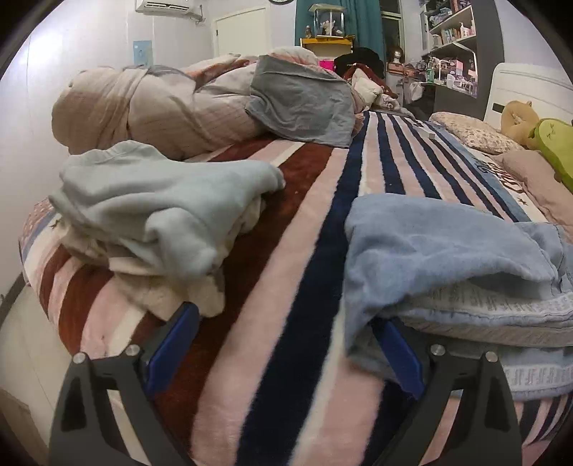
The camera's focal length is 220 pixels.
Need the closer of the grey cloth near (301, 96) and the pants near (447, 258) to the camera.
pants
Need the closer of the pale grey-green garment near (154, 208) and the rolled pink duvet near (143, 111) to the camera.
pale grey-green garment
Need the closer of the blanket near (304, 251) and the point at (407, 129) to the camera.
blanket near (304, 251)
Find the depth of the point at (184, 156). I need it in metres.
0.416
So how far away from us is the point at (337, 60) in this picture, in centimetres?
157.3
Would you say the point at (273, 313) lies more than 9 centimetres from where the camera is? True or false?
True
